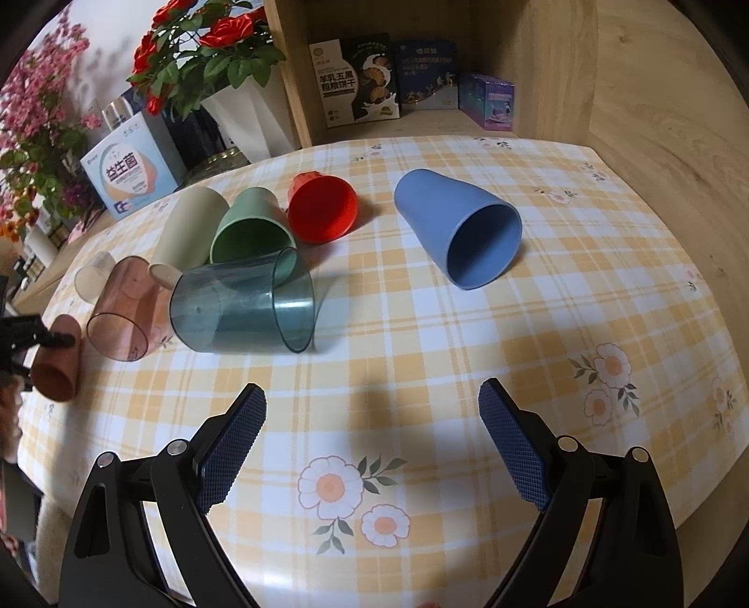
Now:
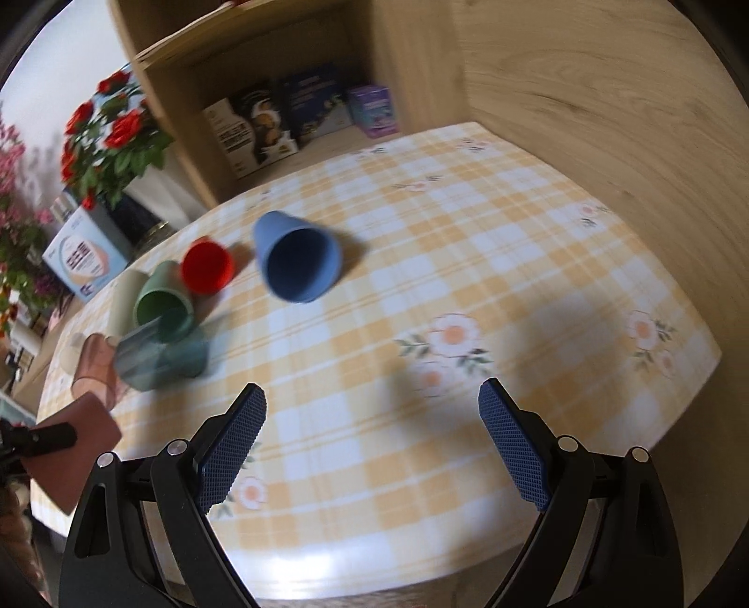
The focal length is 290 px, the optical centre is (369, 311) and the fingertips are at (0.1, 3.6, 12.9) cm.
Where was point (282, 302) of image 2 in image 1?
[439, 279]
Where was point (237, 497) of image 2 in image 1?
[358, 529]
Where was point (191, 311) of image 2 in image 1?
[294, 259]
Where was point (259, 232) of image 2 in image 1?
[413, 188]
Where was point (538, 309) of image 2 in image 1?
[666, 358]
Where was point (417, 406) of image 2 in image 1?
[587, 433]
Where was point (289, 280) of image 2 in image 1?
[458, 257]
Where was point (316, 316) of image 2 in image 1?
[481, 309]
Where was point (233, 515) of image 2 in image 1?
[348, 551]
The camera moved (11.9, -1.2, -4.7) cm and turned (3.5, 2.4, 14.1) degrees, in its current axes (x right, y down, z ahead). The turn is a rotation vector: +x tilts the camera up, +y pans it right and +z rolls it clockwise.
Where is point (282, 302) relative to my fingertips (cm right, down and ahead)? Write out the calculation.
In image 1: (439, 279)
Lens distortion: small
With the camera's turn undone = (439, 279) rotated by (-3.5, -2.4, -14.1) degrees = (418, 283)
Parallax in x = 418 - 282 = 136 px
Pixels from centre = 418 - 369 = 49 px
Depth = (focal length * move right - pixels from centre * move ahead) / parallax = (290 * 11.9 - 49 * (-4.7)) / 136 = (3451 - (-230.3)) / 136 = 3681.3 / 136 = 27.1 cm
Right of the camera ~ -8.4 cm
Down from the camera ~ -0.9 cm
Offset = (right, down, depth) - fingertips = (-8.4, -0.9, 27.1) - (0.1, 3.6, 12.9) = (-8.5, -4.5, 14.2) cm
If I closed now, would that point be between the fingertips? no
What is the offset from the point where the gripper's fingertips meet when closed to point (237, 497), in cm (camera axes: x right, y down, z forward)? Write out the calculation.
In image 1: (358, 529)
Lens distortion: too large to triangulate
Depth by eye ~ 16.7 cm
Right of the camera ~ -9.9 cm
Down from the camera ~ 13.9 cm
Offset = (right, down, depth) - fingertips = (-9.9, 13.9, 16.7) - (0.1, 3.6, 12.9) = (-10.0, 10.3, 3.8) cm
If I closed now, would that point be between the fingertips? no
